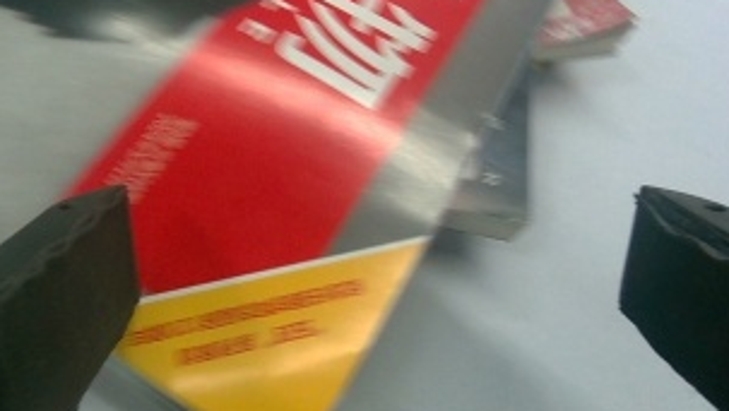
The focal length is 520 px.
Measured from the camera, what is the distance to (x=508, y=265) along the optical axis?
0.14 meters

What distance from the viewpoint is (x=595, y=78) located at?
17.6 cm

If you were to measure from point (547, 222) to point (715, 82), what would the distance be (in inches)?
3.58

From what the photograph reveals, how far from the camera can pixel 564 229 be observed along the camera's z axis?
0.15 meters

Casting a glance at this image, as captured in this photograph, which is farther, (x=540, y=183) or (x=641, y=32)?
(x=641, y=32)

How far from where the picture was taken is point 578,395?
126 millimetres

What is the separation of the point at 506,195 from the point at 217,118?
0.210 feet

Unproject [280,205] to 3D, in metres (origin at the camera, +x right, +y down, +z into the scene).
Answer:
(-0.018, 0.000, 0.112)

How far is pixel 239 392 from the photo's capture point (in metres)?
0.09

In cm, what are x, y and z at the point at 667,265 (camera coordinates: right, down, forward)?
(4.4, 0.9, 8.0)

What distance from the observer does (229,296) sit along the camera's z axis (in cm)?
10.3

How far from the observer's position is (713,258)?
0.07 m

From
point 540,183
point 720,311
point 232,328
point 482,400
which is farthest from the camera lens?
point 540,183

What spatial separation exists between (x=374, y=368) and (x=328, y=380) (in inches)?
0.91

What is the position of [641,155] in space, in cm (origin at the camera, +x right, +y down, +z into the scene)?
(8.3, -1.5, 16.3)

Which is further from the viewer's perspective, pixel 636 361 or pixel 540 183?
pixel 540 183

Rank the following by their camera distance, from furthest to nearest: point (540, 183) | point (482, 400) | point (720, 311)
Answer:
point (540, 183)
point (482, 400)
point (720, 311)

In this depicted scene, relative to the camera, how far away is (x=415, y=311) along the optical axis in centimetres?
12.9

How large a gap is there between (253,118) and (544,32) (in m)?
0.09

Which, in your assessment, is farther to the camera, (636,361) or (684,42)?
(684,42)

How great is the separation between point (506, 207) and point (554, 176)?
0.05 metres

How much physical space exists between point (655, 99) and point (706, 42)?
0.134 ft

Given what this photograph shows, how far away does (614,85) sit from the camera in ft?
0.57
